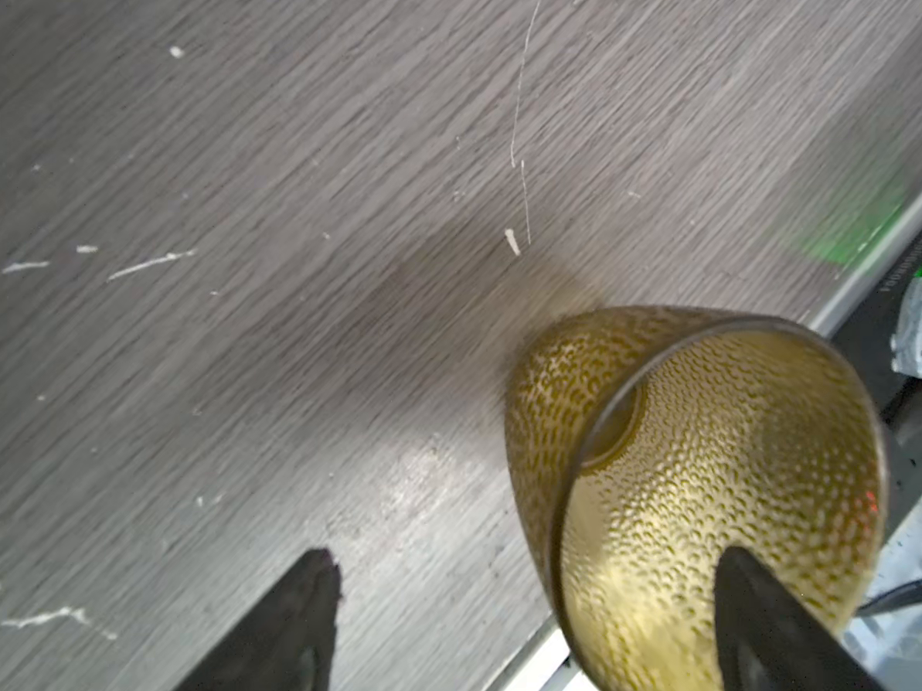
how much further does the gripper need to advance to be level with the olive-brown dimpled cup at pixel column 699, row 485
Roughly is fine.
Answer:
approximately 4 cm
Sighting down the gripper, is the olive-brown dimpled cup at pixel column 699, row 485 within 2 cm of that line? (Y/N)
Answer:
N
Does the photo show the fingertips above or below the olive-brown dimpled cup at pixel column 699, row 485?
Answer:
below
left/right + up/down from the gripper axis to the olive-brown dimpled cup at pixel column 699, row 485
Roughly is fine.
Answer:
5 cm to the right / 2 cm down
